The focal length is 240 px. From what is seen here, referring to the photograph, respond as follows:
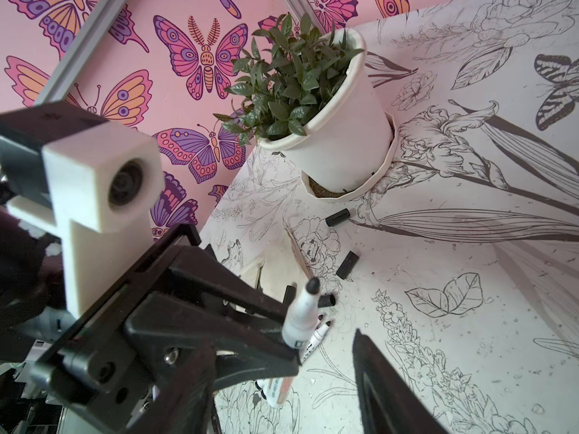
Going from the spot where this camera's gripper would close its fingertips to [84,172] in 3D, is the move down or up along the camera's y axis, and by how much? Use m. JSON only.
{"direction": "up", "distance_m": 0.062}

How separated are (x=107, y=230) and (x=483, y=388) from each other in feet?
0.906

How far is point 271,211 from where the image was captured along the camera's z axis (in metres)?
0.480

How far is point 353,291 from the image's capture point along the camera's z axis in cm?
30.3

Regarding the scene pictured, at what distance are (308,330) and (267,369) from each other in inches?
1.30

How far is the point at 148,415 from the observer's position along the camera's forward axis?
0.200 feet

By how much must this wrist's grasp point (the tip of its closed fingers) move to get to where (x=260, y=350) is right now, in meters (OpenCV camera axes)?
(-0.010, 0.009, 0.017)

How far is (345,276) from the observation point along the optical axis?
1.032 ft

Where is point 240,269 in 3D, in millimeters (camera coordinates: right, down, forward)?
(-95, 94, 467)

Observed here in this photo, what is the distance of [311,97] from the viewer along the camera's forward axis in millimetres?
270

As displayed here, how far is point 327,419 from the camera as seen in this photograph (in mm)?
264

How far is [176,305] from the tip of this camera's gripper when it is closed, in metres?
0.056

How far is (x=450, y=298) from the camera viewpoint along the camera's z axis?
0.238 meters

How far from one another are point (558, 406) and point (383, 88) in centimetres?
40.7

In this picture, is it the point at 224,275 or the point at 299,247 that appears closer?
the point at 224,275

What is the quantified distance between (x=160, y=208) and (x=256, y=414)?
20.85 inches

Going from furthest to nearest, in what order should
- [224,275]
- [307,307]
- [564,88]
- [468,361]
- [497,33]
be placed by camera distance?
[497,33], [564,88], [468,361], [224,275], [307,307]

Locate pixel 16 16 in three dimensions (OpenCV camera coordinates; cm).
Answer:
(-49.1, -33.8, 41.7)

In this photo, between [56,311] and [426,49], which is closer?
[56,311]

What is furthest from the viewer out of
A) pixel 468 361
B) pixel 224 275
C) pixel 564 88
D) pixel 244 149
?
pixel 244 149

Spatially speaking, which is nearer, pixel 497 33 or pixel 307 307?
pixel 307 307

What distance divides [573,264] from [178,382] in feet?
0.925

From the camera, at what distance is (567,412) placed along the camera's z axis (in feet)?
0.564

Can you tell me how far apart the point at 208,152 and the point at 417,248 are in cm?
57.2

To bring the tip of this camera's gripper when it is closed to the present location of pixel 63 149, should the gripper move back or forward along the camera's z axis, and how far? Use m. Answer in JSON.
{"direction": "back", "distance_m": 0.020}

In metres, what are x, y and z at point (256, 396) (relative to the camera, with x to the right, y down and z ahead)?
(-0.046, 0.225, 0.332)

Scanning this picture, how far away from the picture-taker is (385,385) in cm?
7.0
